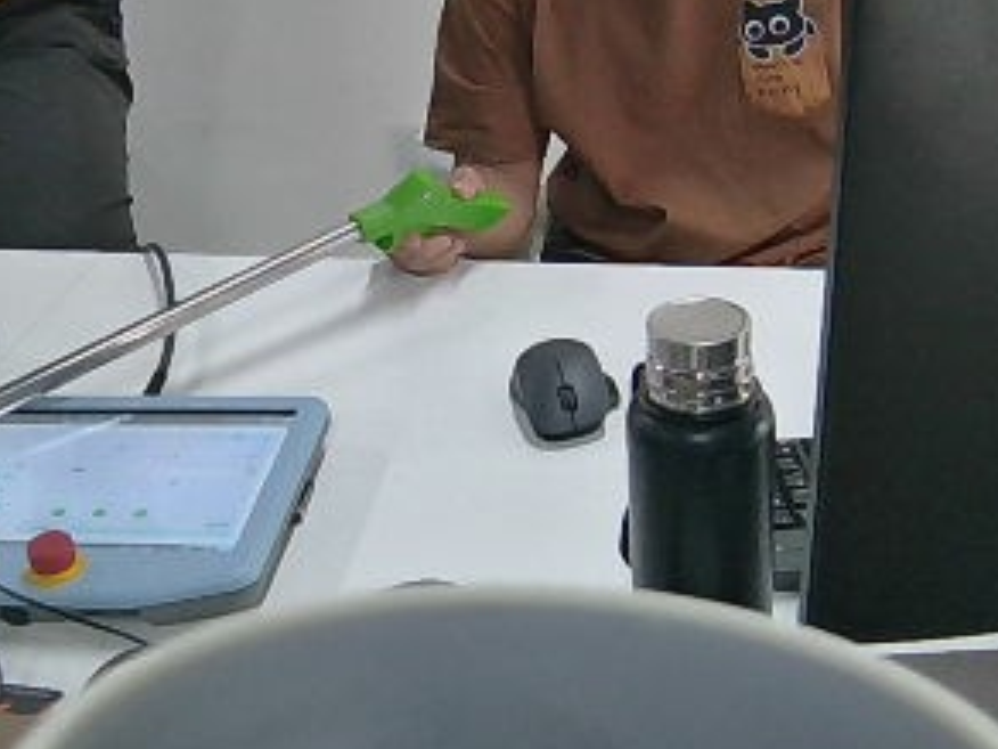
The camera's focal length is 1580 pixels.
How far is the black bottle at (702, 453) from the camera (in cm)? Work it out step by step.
Real size ≈ 6.5 cm
Opposite edges: (629, 452), (770, 455)
Size in the image = √((770 − 629)² + (455 − 452)²) = 141 px
Depth = focal length × real size ÷ size in the image = 1580 × 6.5 ÷ 141 = 72.8 cm
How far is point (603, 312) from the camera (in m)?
1.234
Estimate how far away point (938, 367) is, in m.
0.593
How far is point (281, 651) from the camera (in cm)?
15.0
